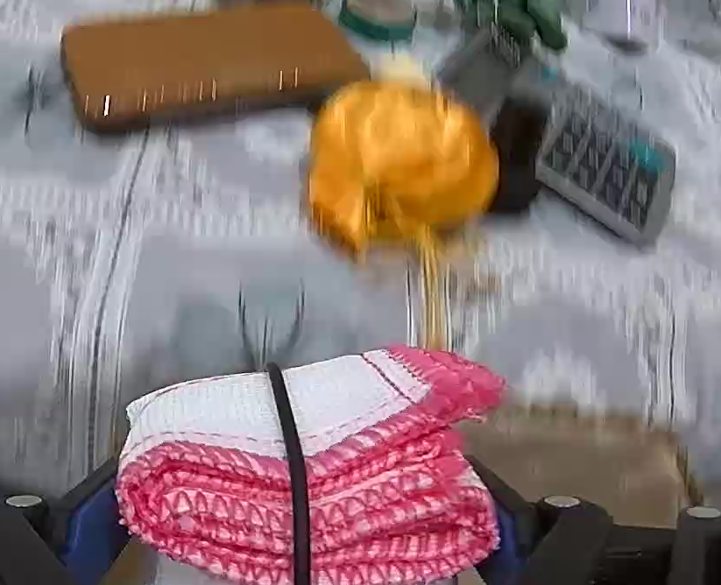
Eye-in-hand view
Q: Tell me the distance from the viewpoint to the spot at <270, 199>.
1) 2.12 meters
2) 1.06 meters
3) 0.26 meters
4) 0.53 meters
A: 3) 0.26 meters
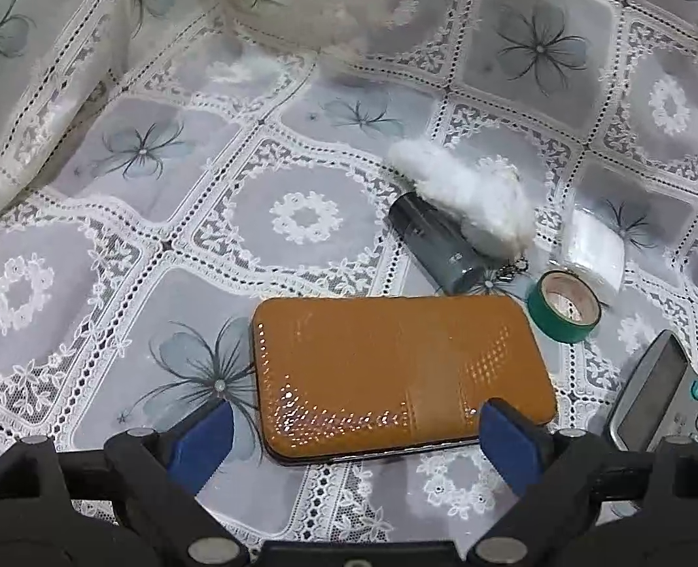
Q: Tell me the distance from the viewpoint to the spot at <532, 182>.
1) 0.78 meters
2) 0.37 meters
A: 2) 0.37 meters
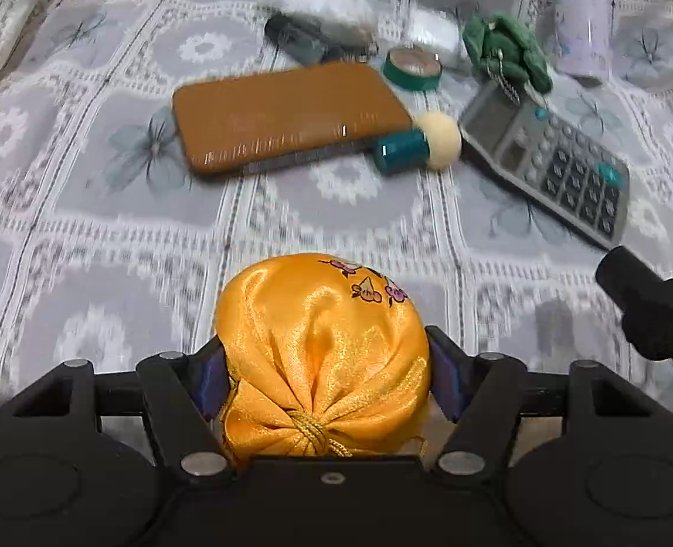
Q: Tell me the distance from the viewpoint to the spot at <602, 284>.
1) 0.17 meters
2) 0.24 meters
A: 1) 0.17 meters
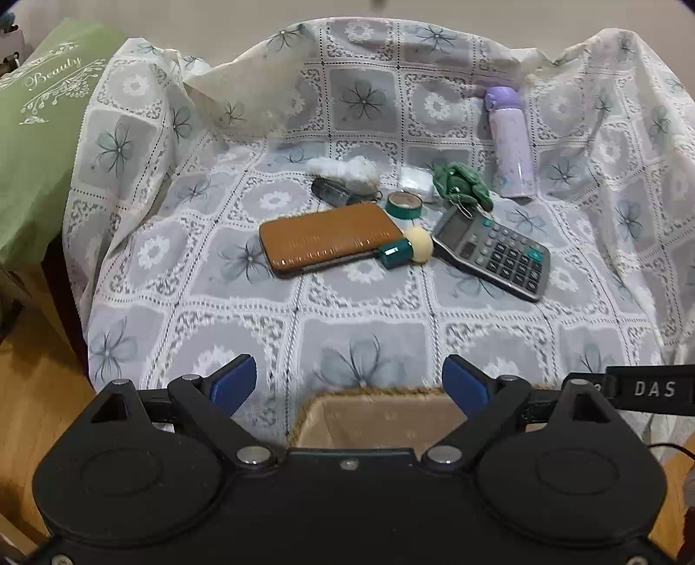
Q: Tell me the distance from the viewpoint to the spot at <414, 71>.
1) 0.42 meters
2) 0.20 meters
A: 1) 0.42 meters
